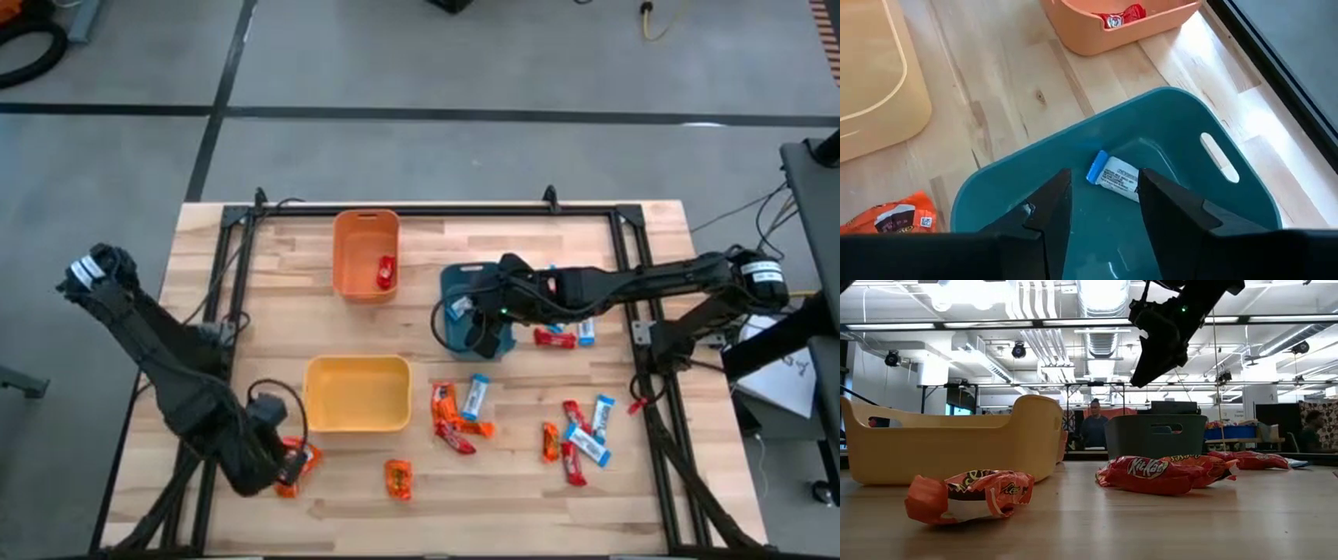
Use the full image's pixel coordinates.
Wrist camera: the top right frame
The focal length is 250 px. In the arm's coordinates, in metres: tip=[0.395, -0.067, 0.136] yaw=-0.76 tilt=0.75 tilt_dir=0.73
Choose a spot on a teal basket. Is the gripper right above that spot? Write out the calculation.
Teal basket: at (1182, 124)
Spot straight below the gripper: (1088, 213)
Gap right in the image ≈ 0.080 m
Gap up in the image ≈ 0.072 m
Image right, in the arm's axes = (cos(yaw), sin(yaw)) = (cos(-0.76), sin(-0.76)) = (0.725, -0.689)
Image up, in the arm's axes = (-sin(yaw), cos(yaw)) = (0.689, 0.725)
Move = gap right × image right + gap up × image up = 0.080 × (0.725, -0.689) + 0.072 × (0.689, 0.725) = (0.108, -0.003) m
Goal = tip + move = (0.395, -0.067) + (0.108, -0.003) = (0.503, -0.070) m
Length of the move = √(0.108² + (-0.003)²) = 0.108 m
Lined up (within 0.02 m)? 0.108 ≥ 0.02, so no
